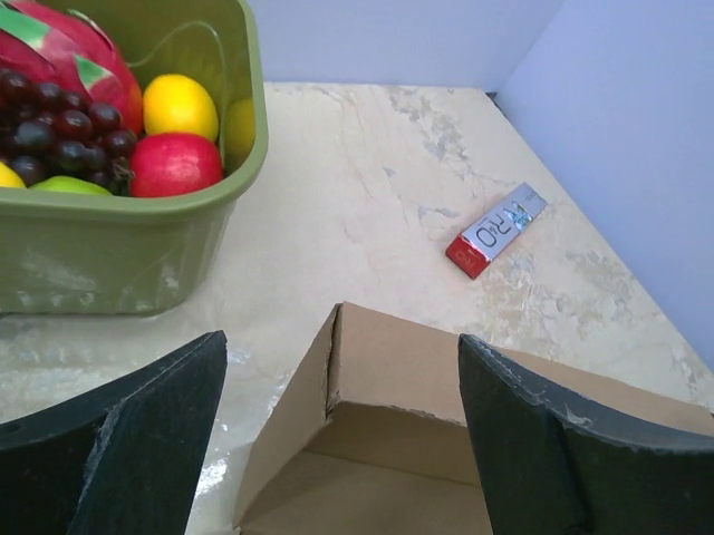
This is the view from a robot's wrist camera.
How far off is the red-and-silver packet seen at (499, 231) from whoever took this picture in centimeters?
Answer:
52.8 centimeters, roughly.
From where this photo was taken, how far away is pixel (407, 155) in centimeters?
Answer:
The camera is 61.3 centimeters from pixel (407, 155).
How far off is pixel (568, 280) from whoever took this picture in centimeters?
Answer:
Around 59.9 centimeters.
